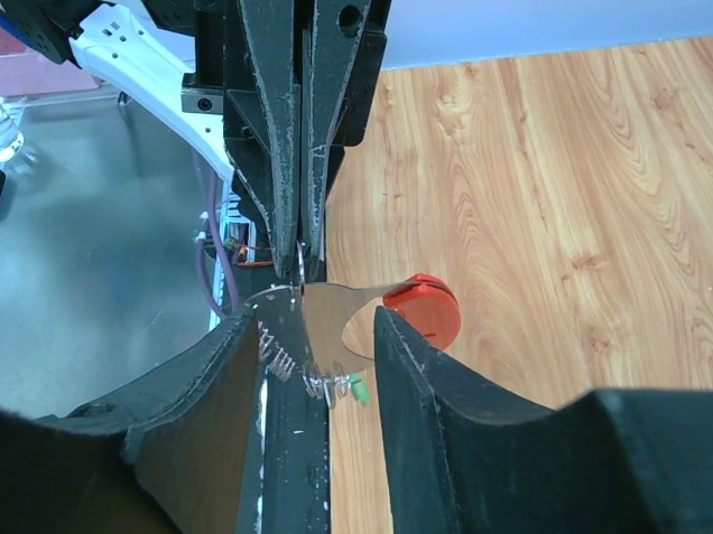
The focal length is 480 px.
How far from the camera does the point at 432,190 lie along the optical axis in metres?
0.593

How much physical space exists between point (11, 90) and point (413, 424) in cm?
88.4

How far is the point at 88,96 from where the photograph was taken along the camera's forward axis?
2.316 ft

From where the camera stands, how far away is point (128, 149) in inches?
25.69

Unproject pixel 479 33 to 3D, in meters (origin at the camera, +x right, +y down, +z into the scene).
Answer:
(0.173, -0.332, 0.693)

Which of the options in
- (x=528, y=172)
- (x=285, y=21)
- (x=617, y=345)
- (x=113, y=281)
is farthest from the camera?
(x=528, y=172)

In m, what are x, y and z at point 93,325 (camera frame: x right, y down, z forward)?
(-0.307, 0.068, 0.536)

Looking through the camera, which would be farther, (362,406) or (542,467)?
(362,406)

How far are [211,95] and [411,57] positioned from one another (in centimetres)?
60.0

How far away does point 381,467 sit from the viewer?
0.458 meters

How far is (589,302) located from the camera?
1.706 ft

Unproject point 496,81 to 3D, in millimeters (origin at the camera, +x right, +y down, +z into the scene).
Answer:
(187, -252, 664)

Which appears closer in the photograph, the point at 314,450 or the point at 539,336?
the point at 314,450

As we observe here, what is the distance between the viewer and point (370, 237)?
0.568 metres

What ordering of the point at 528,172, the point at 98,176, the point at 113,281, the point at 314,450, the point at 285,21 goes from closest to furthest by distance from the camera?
the point at 285,21 < the point at 314,450 < the point at 113,281 < the point at 528,172 < the point at 98,176

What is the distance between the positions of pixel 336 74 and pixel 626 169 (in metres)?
0.547

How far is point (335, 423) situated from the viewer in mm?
478

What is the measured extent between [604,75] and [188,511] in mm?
739

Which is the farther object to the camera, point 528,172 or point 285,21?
point 528,172

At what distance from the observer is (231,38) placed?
0.167 m

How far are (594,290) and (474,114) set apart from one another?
0.269 metres

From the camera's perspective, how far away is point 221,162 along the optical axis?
45.1 cm

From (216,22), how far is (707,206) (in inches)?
23.02
